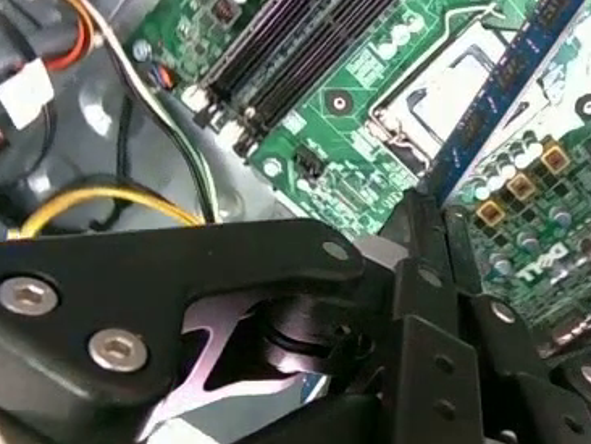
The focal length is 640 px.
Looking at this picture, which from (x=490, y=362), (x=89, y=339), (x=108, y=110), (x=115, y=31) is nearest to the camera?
(x=89, y=339)

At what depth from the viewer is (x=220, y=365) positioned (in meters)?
0.11

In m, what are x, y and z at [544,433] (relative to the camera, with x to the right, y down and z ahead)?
(0.035, 0.030, 0.085)

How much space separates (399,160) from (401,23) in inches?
2.29

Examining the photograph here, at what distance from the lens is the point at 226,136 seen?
285 millimetres

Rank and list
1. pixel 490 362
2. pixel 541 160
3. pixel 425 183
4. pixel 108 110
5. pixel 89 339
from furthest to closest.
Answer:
pixel 108 110 > pixel 541 160 > pixel 425 183 > pixel 490 362 > pixel 89 339

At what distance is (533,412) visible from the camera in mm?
89

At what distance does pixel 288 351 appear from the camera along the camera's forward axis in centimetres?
11.5

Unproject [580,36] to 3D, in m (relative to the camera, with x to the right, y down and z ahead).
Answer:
(0.115, -0.075, 0.252)

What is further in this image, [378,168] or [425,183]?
[378,168]

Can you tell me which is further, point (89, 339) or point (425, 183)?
point (425, 183)

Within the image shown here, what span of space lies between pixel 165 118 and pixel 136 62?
0.084 ft

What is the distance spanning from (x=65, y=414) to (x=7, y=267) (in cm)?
2.1

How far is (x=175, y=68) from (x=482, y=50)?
130 millimetres

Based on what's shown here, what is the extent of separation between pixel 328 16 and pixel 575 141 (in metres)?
0.12

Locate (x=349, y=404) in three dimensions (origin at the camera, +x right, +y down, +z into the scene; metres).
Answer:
(0.007, 0.025, 0.086)

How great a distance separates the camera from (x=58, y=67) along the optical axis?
0.26 m

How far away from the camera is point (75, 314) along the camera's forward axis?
0.08m

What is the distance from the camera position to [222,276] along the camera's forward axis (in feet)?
0.32

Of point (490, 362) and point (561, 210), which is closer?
point (490, 362)

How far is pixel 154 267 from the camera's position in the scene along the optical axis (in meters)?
0.09

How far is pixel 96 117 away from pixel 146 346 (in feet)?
0.84

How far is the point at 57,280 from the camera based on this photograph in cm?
8.4
